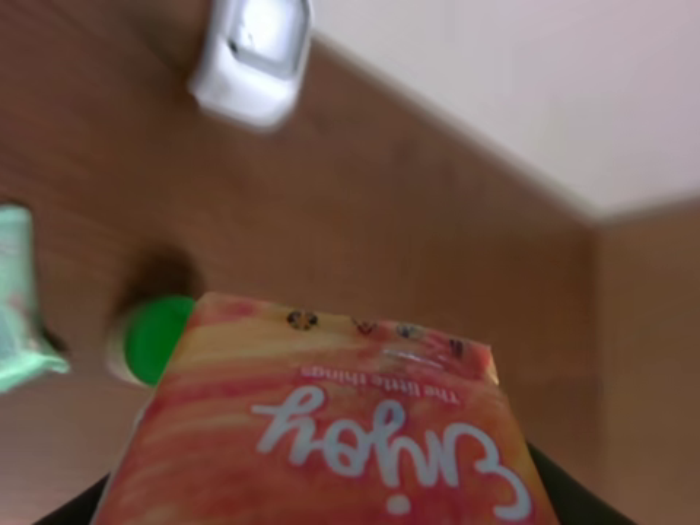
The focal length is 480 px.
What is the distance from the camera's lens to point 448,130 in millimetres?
680

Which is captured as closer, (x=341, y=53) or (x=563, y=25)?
(x=563, y=25)

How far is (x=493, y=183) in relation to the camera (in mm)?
730

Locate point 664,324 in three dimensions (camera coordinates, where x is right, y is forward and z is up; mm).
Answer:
(509, 777, -101)

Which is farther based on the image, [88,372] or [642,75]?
[642,75]

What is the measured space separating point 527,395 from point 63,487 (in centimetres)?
59.7

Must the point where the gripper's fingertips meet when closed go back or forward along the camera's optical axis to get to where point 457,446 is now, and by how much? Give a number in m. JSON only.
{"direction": "back", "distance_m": 0.029}

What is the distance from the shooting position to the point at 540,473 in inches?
2.63

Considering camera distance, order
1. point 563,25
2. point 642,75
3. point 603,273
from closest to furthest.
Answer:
point 563,25
point 642,75
point 603,273

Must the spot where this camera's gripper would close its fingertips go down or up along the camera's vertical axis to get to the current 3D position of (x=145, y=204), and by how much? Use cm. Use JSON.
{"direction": "up", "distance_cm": 8.5}

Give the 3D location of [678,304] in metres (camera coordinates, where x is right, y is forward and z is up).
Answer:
(0.526, 0.767, -0.067)

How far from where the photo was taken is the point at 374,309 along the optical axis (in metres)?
0.55

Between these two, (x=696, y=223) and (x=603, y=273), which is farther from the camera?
(x=603, y=273)

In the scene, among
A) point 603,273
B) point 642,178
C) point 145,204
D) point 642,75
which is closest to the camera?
point 145,204

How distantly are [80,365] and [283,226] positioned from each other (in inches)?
8.89

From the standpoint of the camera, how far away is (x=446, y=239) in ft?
2.12

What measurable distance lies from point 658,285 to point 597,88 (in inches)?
15.34

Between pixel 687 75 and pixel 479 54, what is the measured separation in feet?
0.78

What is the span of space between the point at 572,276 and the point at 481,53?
1.495ft

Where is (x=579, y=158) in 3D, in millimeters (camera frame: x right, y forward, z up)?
(353, 737, 161)

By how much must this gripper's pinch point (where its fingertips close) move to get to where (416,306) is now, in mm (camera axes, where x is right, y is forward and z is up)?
(86, 499, -22)

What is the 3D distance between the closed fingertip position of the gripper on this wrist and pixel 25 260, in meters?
0.35

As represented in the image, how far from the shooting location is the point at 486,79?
23.27 inches

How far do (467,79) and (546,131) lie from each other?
0.17 metres

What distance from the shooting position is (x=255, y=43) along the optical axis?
431mm

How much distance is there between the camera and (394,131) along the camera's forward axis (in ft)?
2.01

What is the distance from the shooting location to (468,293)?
65.7cm
